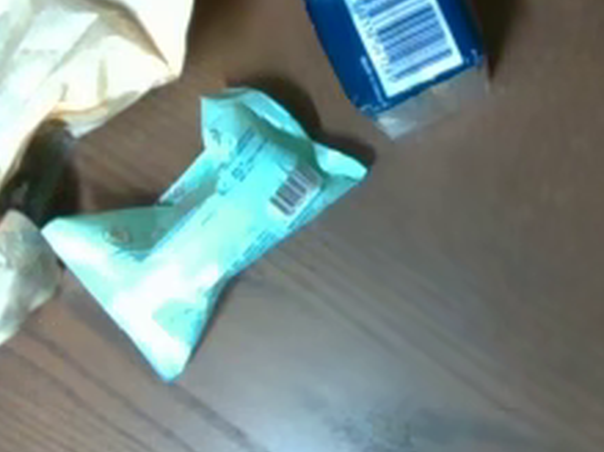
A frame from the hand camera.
> Out of pixel <434, 45> and pixel <517, 34>, which one is the farther away?
pixel <517, 34>
> Quick one: pixel <492, 108> nearer the lens than pixel <357, 45>? Answer yes or no.
no
> Find the depth of pixel <337, 323>. Roughly is fine.
408 mm
> I want to know how far pixel <448, 144> is from the camera. Roughly is fine.
397 mm
> Please tell me the depth of pixel <539, 323> as seen from the camera. Roughly is fine.
389 mm
> In the actual world, pixel <357, 45> is how far from pixel <448, 144>? Roughly is fine.
85 mm
